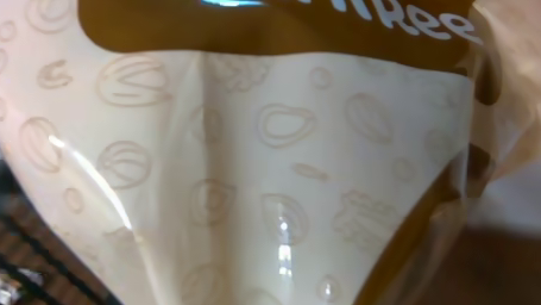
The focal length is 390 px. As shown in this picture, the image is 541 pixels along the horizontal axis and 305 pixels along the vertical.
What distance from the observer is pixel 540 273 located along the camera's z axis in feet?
1.59

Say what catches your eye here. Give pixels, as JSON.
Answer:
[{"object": "cream snack pouch", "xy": [252, 169]}]

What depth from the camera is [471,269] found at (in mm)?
510

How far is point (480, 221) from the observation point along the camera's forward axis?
1.768 ft

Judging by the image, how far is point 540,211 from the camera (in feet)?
1.60

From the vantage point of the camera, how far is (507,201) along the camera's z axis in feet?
1.64
